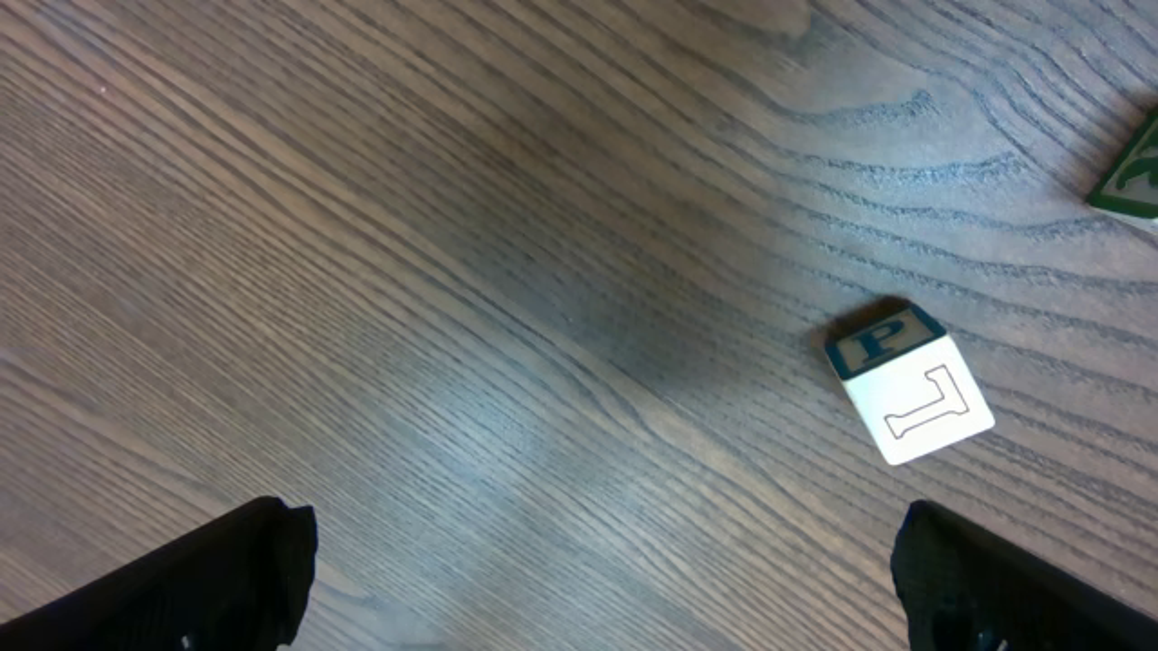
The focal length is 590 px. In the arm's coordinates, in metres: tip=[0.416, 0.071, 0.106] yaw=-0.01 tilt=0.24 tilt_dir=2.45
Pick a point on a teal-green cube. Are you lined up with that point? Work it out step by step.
Teal-green cube: pixel (1124, 196)
Where the gripper would land: (639, 329)
Offset right in the image ≈ 0.122 m
Offset up in the image ≈ 0.049 m
Image right, in the arm's axes = (cos(yaw), sin(yaw)) = (cos(-0.01), sin(-0.01)) = (1.000, -0.010)
Image up, in the arm's axes = (-sin(yaw), cos(yaw)) = (0.010, 1.000)
Move = offset right * image right + offset up * image up = 0.122 * (1.000, -0.010) + 0.049 * (0.010, 1.000) = (0.122, 0.048) m
Goal = tip + move = (0.416, 0.071) + (0.122, 0.048) = (0.538, 0.119) m
Length of the move = sqrt(0.122^2 + 0.048^2) = 0.131 m
Lined up (within 0.02 m)? 0.131 >= 0.02, so no
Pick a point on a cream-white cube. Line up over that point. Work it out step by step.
Cream-white cube: pixel (898, 364)
Where the gripper would land: (639, 329)
Offset right in the image ≈ 0.072 m
Offset up in the image ≈ 0.005 m, ignoring height (the point only appears below the landing spot because of the viewpoint)
Image right, in the arm's axes = (cos(yaw), sin(yaw)) = (cos(-0.01), sin(-0.01)) = (1.000, -0.010)
Image up, in the arm's axes = (-sin(yaw), cos(yaw)) = (0.010, 1.000)
Move = offset right * image right + offset up * image up = 0.072 * (1.000, -0.010) + 0.005 * (0.010, 1.000) = (0.072, 0.004) m
Goal = tip + move = (0.416, 0.071) + (0.072, 0.004) = (0.488, 0.075) m
Length of the move = sqrt(0.072^2 + 0.004^2) = 0.072 m
Already lined up (within 0.02 m)? 0.072 >= 0.02, so no
